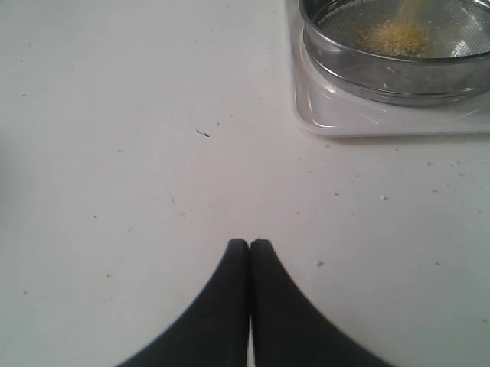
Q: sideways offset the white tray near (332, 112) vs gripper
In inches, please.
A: right by 2.9 in
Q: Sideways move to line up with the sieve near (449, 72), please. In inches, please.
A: right by 5.9 in
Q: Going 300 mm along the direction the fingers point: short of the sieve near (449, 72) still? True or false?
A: false
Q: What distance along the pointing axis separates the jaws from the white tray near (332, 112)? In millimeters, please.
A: roughly 216 mm
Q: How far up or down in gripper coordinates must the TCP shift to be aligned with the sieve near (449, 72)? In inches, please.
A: up by 1.5 in
